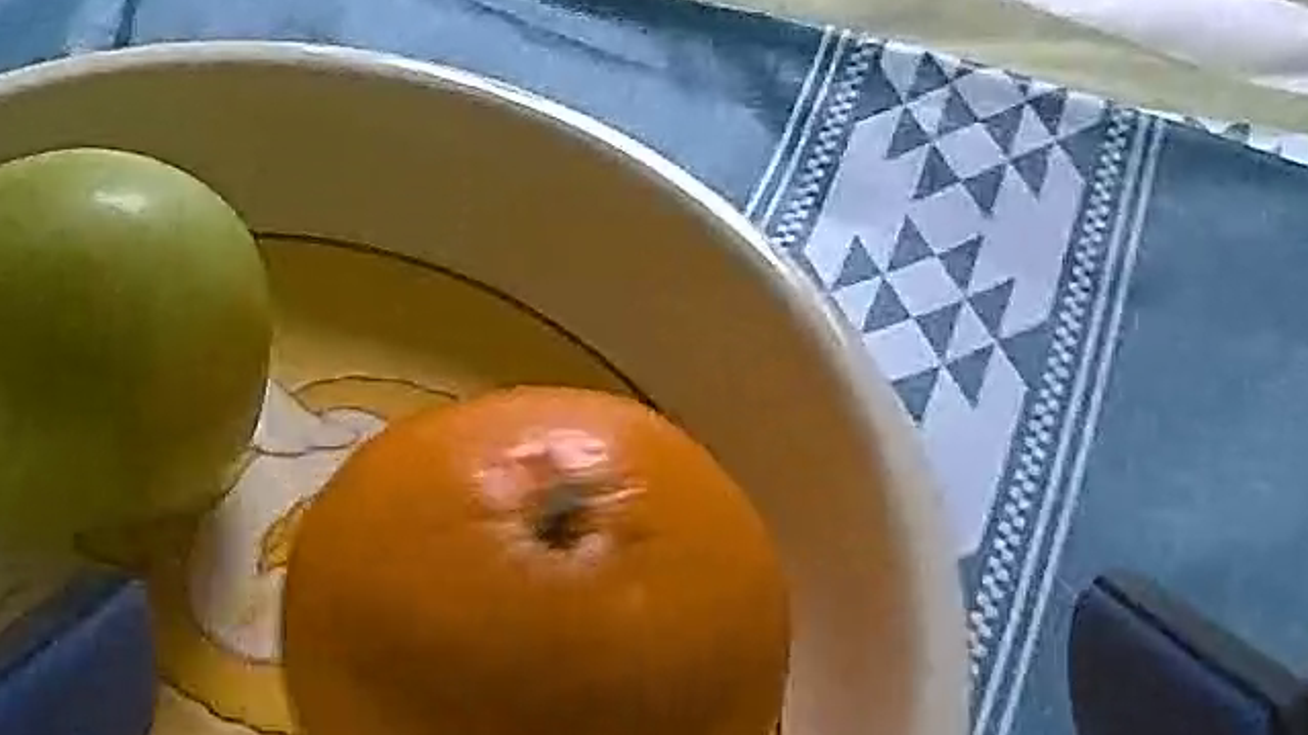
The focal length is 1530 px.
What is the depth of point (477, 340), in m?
0.239
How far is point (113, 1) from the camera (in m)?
0.304
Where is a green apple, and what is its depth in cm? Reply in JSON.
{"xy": [86, 314], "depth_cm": 18.3}
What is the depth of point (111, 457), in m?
0.186
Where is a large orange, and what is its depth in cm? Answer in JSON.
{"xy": [531, 592], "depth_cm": 15.7}
